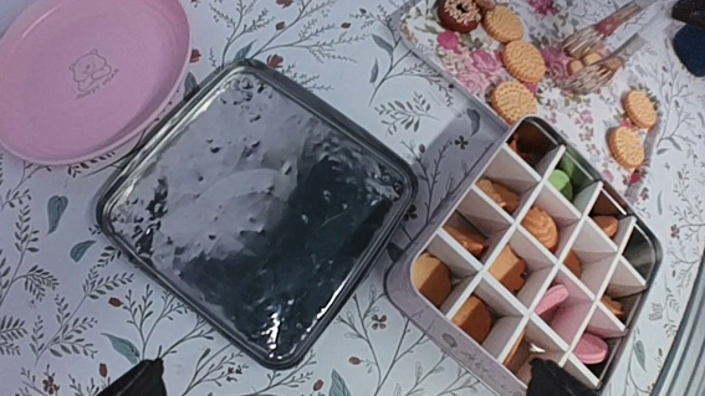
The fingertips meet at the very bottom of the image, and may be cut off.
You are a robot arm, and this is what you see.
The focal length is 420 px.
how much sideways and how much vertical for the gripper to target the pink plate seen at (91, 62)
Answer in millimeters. 225 left, 40 up
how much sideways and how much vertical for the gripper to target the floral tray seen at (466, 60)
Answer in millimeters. 116 right, 21 up
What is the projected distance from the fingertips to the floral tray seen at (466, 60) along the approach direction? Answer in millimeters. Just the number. 339
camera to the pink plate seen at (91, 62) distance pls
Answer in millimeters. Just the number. 319
